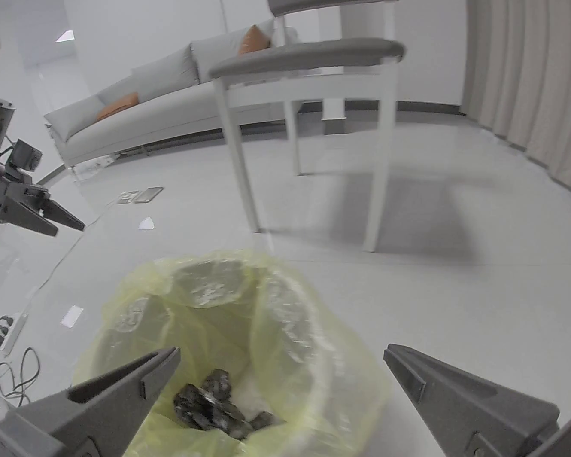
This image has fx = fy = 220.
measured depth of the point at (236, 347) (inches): 10
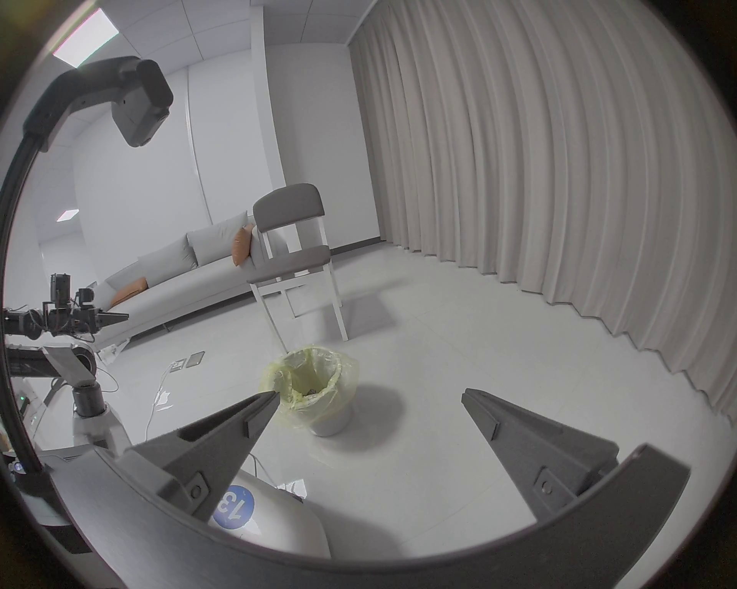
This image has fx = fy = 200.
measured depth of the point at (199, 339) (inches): 48
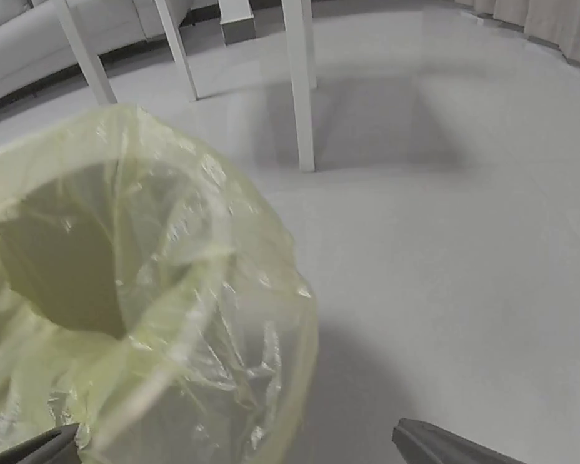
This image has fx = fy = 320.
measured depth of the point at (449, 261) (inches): 16
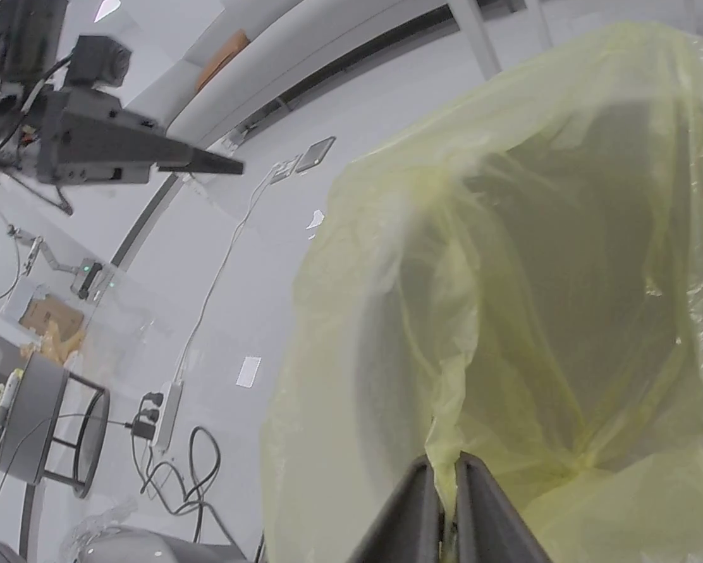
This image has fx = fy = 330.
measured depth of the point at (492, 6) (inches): 41
